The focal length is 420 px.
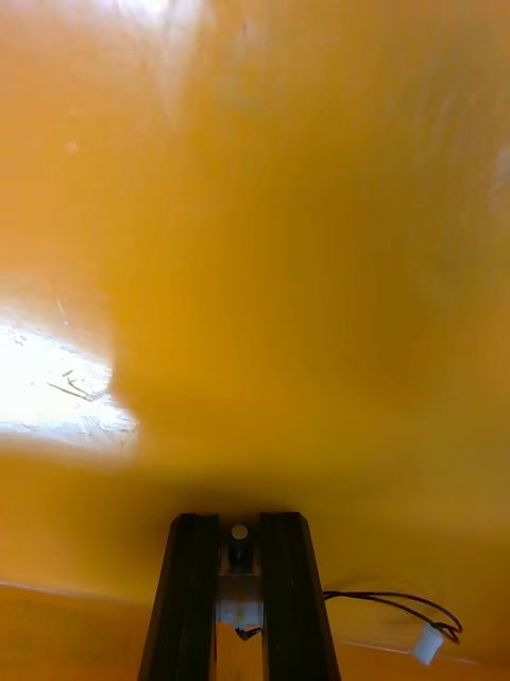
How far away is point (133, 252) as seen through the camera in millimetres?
69

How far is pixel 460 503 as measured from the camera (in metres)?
0.095

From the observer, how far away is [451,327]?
0.074 meters

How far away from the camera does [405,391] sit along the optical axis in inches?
3.19

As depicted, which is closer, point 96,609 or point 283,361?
point 283,361

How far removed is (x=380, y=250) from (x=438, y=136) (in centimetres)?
1.8

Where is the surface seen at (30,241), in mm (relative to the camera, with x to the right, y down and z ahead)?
(-36, -15, 69)

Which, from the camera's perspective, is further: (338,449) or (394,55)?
(338,449)

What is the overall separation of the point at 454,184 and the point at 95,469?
89mm

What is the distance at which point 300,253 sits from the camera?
0.069 meters

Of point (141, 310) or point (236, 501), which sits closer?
point (141, 310)

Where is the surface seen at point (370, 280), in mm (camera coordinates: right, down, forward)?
(21, -8, 71)

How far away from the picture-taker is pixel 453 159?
0.201 feet

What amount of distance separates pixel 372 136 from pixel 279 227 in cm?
1.9

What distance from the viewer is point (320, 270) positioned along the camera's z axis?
2.77 inches

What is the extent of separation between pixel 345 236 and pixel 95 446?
0.067 meters

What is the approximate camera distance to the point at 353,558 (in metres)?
0.105

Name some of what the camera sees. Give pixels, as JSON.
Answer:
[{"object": "black cable", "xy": [395, 602]}]
